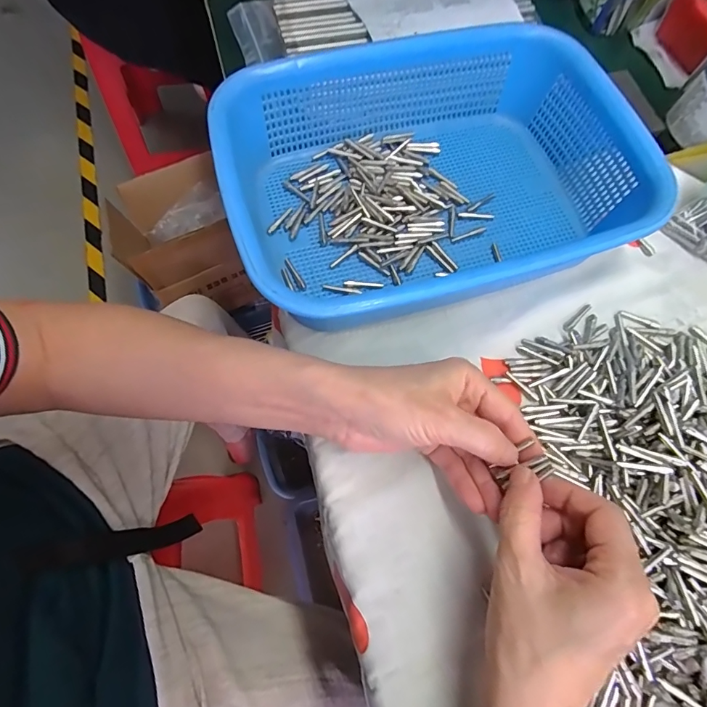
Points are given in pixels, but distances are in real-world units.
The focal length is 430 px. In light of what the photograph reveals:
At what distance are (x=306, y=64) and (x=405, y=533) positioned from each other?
33.3cm

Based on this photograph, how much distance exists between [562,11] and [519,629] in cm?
59.3

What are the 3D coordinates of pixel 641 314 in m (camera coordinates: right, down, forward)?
(0.218, -0.029, 0.325)

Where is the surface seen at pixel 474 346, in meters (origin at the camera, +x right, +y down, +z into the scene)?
(0.088, -0.005, 0.310)

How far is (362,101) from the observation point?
1.145ft

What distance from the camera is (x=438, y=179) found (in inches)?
14.22

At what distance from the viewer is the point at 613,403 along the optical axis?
0.280 metres

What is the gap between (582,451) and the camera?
0.276 metres

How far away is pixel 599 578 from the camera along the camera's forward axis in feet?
0.612

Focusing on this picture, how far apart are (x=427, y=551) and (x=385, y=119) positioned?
0.338 metres

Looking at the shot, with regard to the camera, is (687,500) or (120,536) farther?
(120,536)

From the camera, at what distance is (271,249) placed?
327mm

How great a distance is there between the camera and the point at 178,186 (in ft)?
2.646

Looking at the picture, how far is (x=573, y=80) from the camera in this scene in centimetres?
33.2

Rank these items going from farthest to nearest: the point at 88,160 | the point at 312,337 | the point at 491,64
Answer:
the point at 88,160 → the point at 491,64 → the point at 312,337

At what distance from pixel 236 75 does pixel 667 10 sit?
1.415 feet

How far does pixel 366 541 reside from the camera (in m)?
0.259

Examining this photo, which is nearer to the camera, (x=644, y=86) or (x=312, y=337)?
(x=312, y=337)

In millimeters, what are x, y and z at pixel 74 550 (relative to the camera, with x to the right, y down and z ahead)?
(-221, 156, 340)

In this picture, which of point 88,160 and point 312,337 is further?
point 88,160

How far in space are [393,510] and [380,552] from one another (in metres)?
0.025

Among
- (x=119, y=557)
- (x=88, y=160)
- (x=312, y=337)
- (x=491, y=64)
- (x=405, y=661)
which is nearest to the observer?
(x=405, y=661)

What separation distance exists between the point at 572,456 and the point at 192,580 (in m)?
0.422
